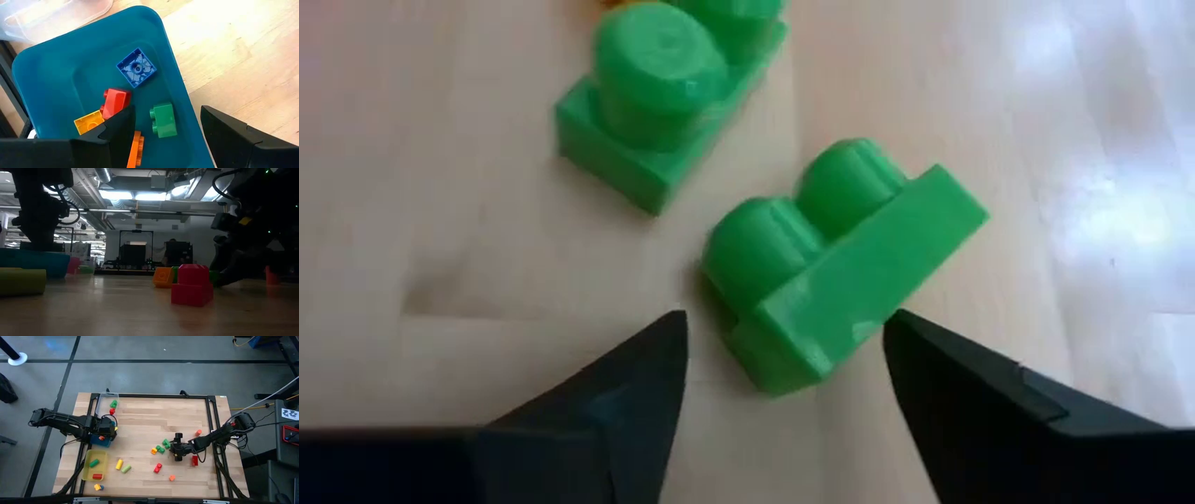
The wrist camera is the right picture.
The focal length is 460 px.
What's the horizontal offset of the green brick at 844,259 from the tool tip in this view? right 1.1 centimeters
